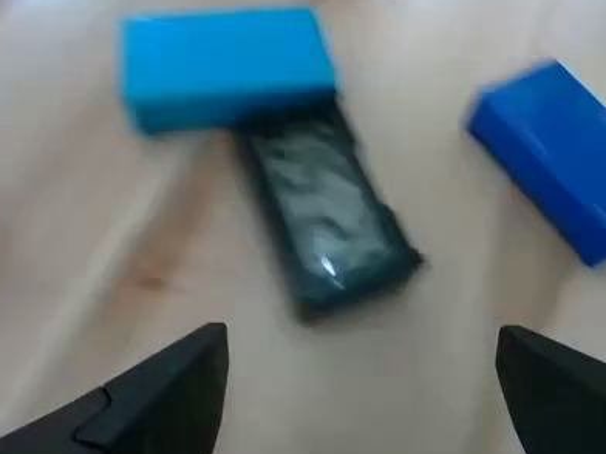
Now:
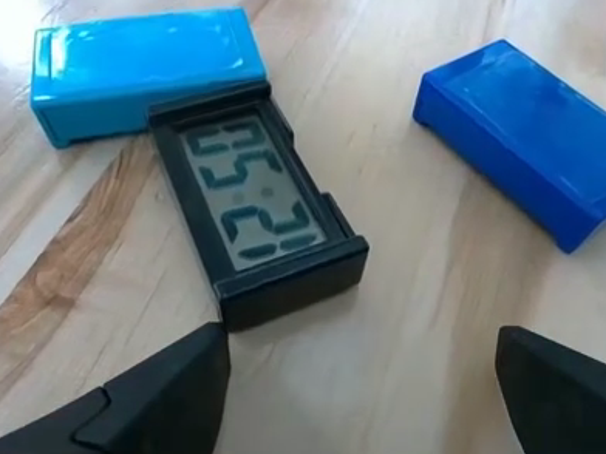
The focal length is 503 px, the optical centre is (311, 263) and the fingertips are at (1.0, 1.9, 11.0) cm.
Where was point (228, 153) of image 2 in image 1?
[303, 161]
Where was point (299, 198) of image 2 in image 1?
[365, 211]
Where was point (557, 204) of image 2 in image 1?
[585, 223]
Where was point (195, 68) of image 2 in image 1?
[273, 75]
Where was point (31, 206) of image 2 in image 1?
[125, 190]
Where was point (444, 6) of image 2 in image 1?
[497, 6]
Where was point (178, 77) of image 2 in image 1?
[258, 83]
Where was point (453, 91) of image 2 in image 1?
[507, 113]
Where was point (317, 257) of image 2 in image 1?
[380, 266]
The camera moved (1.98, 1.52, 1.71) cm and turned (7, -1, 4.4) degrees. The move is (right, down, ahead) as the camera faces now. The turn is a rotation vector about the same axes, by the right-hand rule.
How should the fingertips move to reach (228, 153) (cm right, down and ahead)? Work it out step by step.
Match in image 1: (303, 161)
Lens distortion: small
With the camera's turn undone = (303, 161) rotated by (-7, 1, -4.4) degrees = (307, 224)
Shift in x = 307 − 228 = 79 px
Pixels from centre = 307 − 311 = -4 px
Depth = (focal length × move right − pixels from centre × move ahead) / shift = (503 × 1.98 − (-4) × 1.71) / 79 = (995.94 − (-6.84)) / 79 = 1002.78 / 79 = 12.7 cm
Right of the camera = (x − centre x) × depth / focal length = (228 − 311) × 12.7 / 503 = -2.1 cm
Down from the camera = (y − centre y) × depth / focal length = (153 − 263) × 12.7 / 503 = -2.8 cm
From the fingertips = (right, down, depth) − fingertips = (-2.1, -2.8, 12.7) − (1.0, 1.9, 11.0) = (-3.1, -4.7, 1.7) cm
Between the fingers? no
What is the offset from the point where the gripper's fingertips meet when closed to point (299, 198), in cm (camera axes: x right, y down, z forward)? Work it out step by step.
Match in image 1: (365, 211)
Lens distortion: small
With the camera's turn undone = (365, 211) rotated by (-7, 1, -4.4) degrees = (372, 268)
Shift in x = 372 − 299 = 73 px
Pixels from centre = 372 − 311 = 61 px
Depth = (focal length × move right − pixels from centre × move ahead) / shift = (503 × 1.98 − 61 × 1.71) / 73 = (995.94 − 104.31) / 73 = 891.63 / 73 = 12.2 cm
Right of the camera = (x − centre x) × depth / focal length = (299 − 311) × 12.2 / 503 = -0.3 cm
Down from the camera = (y − centre y) × depth / focal length = (198 − 263) × 12.2 / 503 = -1.6 cm
From the fingertips = (right, down, depth) − fingertips = (-0.3, -1.6, 12.2) − (1.0, 1.9, 11.0) = (-1.3, -3.5, 1.2) cm
Between the fingers? no
